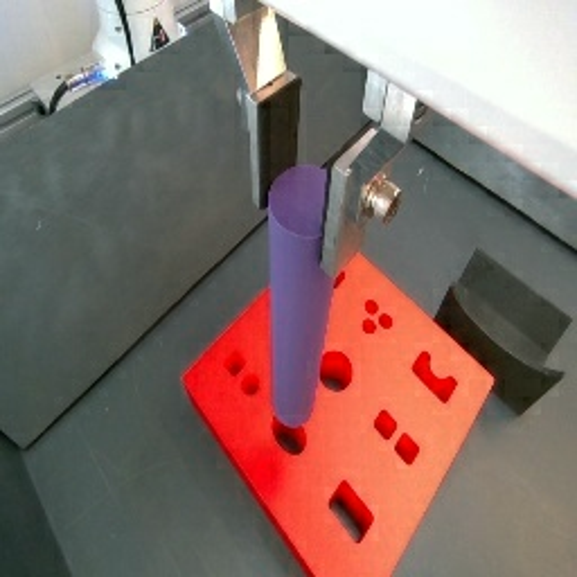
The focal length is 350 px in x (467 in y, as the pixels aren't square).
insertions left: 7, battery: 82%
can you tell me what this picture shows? a robot gripper holds a purple cylinder above a red board with variously shaped holes, with a dark curved block off to the right on a grey surface.
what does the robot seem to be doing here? putting a peg into a hole
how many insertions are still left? there are 7 insertions left.
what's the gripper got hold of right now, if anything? a purple cylinder
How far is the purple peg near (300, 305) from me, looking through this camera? 170 mm
